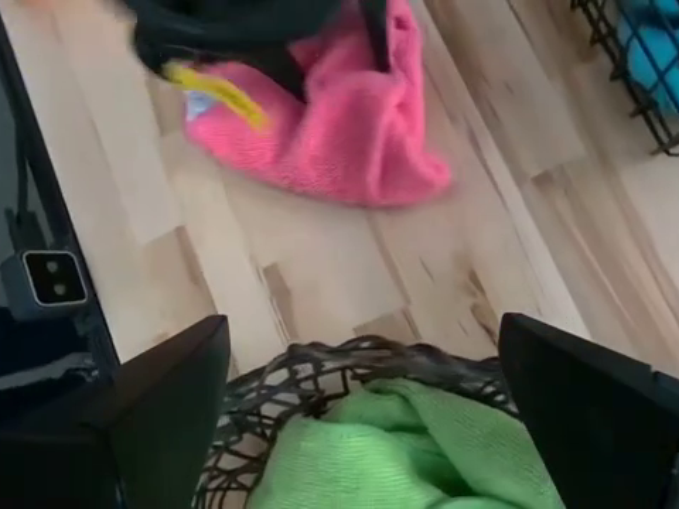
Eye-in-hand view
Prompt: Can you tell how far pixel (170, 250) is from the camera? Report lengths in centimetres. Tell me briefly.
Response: 34.9 centimeters or so.

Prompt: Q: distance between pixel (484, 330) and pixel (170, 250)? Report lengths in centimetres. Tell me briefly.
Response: Best guess: 23.4 centimeters.

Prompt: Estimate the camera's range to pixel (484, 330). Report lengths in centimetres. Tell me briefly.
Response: Maybe 29.4 centimeters.

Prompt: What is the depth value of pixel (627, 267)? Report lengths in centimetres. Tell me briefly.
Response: Its depth is about 27.6 centimeters.

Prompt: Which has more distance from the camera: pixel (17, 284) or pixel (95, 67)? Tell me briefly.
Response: Pixel (95, 67) is the farther one.

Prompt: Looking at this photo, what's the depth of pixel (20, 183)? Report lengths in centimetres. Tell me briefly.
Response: Close to 37.2 centimeters.

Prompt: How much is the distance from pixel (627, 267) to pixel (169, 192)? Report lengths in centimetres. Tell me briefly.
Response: Straight line: 31.7 centimeters.

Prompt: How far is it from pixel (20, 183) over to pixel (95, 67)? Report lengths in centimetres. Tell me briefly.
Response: Roughly 11.5 centimeters.

